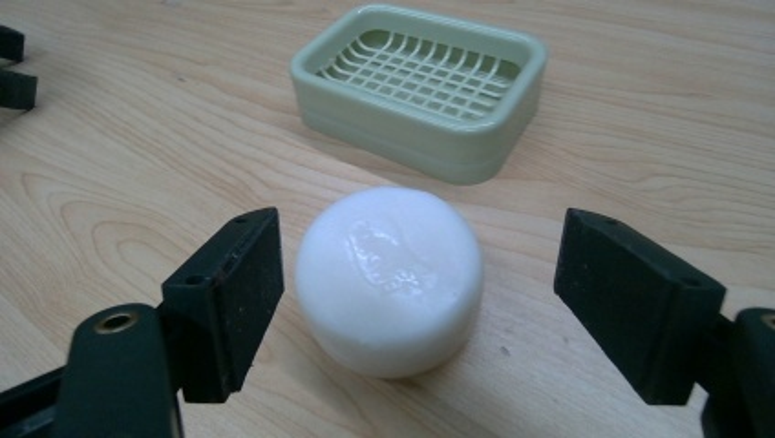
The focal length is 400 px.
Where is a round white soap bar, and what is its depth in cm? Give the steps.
Location: (388, 263)
Opposite edges: (389, 188), (389, 376)
Span in the image = 376 - 188 = 188 px
True span ≈ 6.4 cm
Distance = focal length · true span / span in the image = 400 · 6.4 / 188 = 13.6 cm
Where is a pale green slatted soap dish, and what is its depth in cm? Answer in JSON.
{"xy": [417, 81], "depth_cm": 22.2}
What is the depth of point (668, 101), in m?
0.214
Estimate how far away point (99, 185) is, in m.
0.218
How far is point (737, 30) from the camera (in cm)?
24.5
